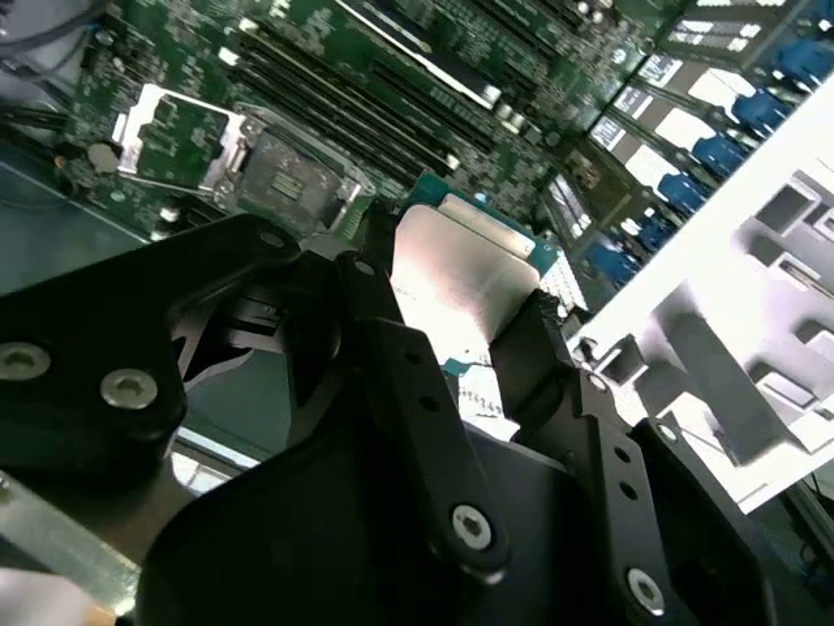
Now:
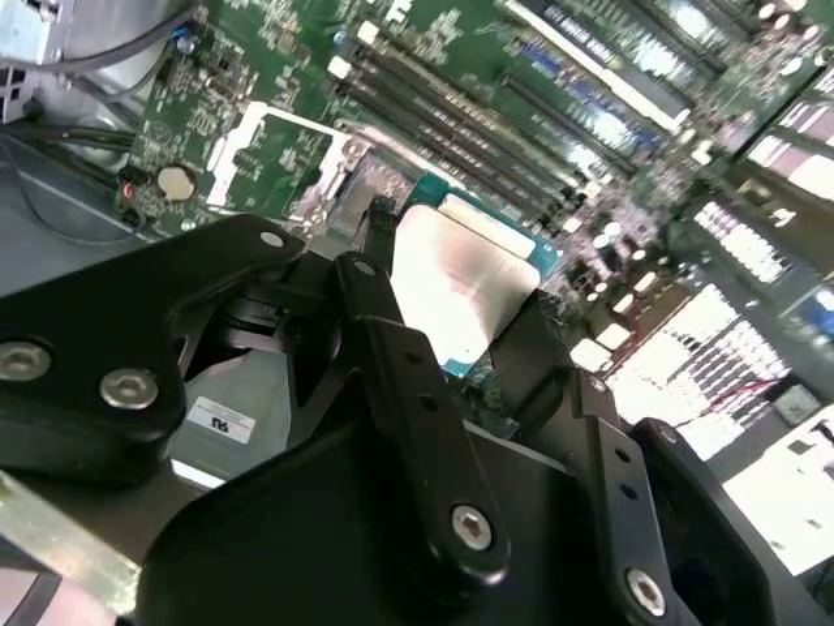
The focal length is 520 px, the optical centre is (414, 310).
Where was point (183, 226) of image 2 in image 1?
[113, 196]
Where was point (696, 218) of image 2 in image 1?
[551, 190]
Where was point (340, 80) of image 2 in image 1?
[231, 67]
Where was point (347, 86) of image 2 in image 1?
[239, 73]
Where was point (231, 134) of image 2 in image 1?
[132, 111]
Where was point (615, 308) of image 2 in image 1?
hidden
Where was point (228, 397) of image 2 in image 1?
hidden
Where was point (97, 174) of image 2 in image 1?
[40, 150]
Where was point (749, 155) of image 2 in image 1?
[594, 137]
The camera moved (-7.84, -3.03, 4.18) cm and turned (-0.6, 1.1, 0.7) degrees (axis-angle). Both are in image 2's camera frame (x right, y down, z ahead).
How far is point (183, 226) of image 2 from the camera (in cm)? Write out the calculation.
Match in image 1: (113, 196)
Lens distortion: small
Corrected for the turn = (113, 196) rotated by (0.6, -1.1, -0.7) degrees = (97, 193)
Shift in x = 97 - 183 = -86 px
Pixels from centre = 97 - 414 = -317 px
Depth = (focal length * move right - pixels from centre * move ahead) / shift = (520 * (-7.84) - (-317) * 4.18) / (-86) = (-4076.8 - (-1325.06)) / (-86) = -2751.74 / (-86) = 32.0 cm
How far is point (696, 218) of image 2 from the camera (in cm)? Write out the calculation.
Match in image 1: (551, 190)
Lens distortion: small
Corrected for the turn = (551, 190) rotated by (0.6, -1.1, -0.7) degrees = (539, 183)
Shift in x = 539 - 696 = -157 px
Pixels from centre = 539 - 414 = 125 px
Depth = (focal length * move right - pixels from centre * move ahead) / shift = (520 * (-7.84) - 125 * 4.18) / (-157) = (-4076.8 - 522.5) / (-157) = -4599.3 / (-157) = 29.3 cm
